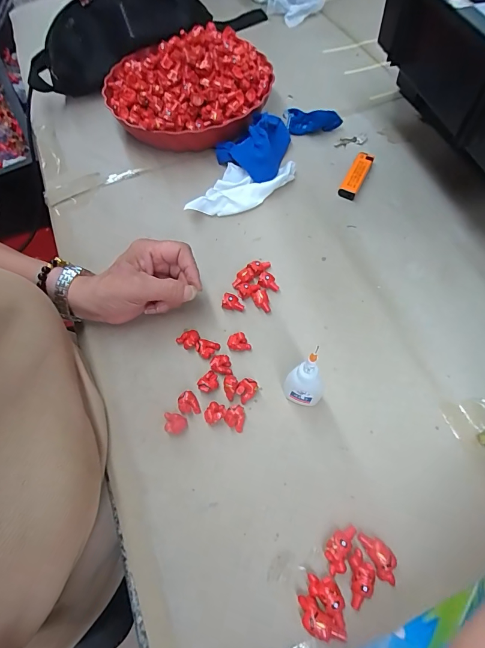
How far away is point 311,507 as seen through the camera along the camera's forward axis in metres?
0.303

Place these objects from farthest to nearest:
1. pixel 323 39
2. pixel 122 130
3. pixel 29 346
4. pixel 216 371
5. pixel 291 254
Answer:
pixel 323 39
pixel 122 130
pixel 291 254
pixel 216 371
pixel 29 346

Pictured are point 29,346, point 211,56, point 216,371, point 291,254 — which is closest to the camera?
point 29,346

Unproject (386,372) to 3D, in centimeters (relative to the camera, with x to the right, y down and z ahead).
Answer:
(14.5, 4.8, 35.2)

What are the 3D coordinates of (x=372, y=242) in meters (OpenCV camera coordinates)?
(0.159, -0.100, 0.429)

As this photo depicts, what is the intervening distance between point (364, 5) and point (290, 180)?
620mm

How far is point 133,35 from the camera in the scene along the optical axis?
0.533 m

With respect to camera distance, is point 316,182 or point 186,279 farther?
point 316,182

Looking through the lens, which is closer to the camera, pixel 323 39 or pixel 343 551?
pixel 343 551

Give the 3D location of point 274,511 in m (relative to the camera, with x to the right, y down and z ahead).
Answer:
(0.027, 0.161, 0.301)

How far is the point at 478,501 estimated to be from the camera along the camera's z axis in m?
0.303

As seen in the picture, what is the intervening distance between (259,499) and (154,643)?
13.2 cm

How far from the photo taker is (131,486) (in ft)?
1.024

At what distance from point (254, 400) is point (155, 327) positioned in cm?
13.6

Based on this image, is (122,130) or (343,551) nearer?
(343,551)

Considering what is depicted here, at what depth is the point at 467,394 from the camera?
0.343 meters

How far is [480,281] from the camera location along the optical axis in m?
0.394

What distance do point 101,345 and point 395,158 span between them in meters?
0.467

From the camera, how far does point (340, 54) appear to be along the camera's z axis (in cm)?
62.5

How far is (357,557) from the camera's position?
0.277 meters

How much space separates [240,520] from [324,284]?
25.7 centimetres

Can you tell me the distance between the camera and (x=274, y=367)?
35.9 centimetres

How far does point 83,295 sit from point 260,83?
0.391 metres
